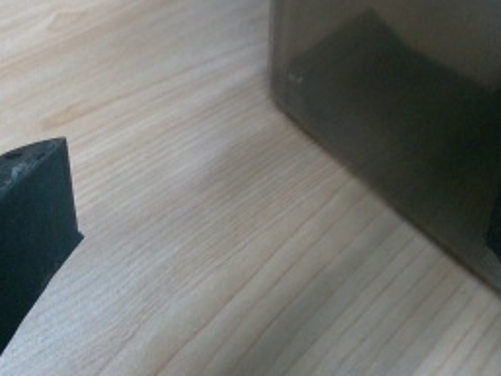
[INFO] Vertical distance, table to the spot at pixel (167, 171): 0.0 cm
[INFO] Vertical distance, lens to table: 14.6 cm
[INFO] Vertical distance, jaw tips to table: 5.0 cm
